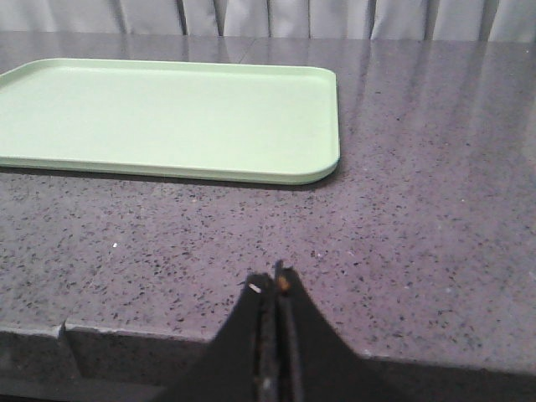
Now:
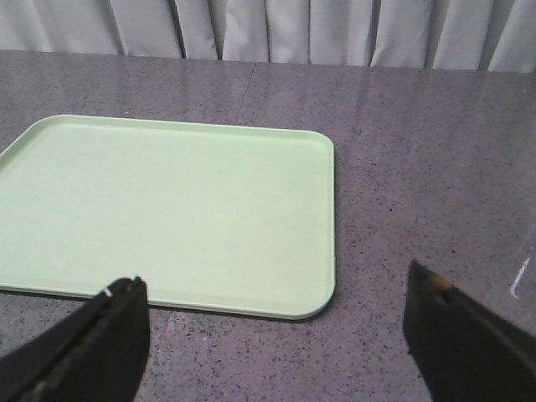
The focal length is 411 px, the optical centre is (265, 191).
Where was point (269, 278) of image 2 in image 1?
[267, 160]
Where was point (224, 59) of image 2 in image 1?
[225, 35]
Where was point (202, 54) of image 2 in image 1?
[203, 30]
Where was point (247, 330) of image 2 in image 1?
[242, 195]
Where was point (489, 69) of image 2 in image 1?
[489, 40]
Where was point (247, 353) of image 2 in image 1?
[242, 211]
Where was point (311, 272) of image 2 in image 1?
[314, 157]
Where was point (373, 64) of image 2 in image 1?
[373, 37]
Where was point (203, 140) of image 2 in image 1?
[201, 78]
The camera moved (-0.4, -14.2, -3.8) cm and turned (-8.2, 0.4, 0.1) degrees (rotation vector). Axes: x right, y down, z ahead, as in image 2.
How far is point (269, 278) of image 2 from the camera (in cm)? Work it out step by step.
Match in image 1: (267, 160)
Lens distortion: small
Without the rotation = (267, 160) rotated by (8.2, -0.4, -0.1) degrees = (264, 100)
Parallax in y = 100 − 278 = -178 px
Pixels from centre = 100 − 191 = -91 px
Depth = (focal length × move down − pixels from centre × move ahead) ÷ parallax = (411 × (-14.2) − (-91) × (-3.8)) ÷ (-178) = (-5836.2 − 345.8) ÷ (-178) = -6182 ÷ (-178) = 34.7 cm
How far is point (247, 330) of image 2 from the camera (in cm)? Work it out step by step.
Match in image 1: (242, 195)
Lens distortion: small
Without the rotation = (242, 195) rotated by (8.2, -0.4, -0.1) degrees = (239, 136)
Parallax in y = 136 − 330 = -194 px
Pixels from centre = 136 − 191 = -55 px
Depth = (focal length × move down − pixels from centre × move ahead) ÷ parallax = (411 × (-14.2) − (-55) × (-3.8)) ÷ (-194) = (-5836.2 − 209) ÷ (-194) = -6045.2 ÷ (-194) = 31.2 cm
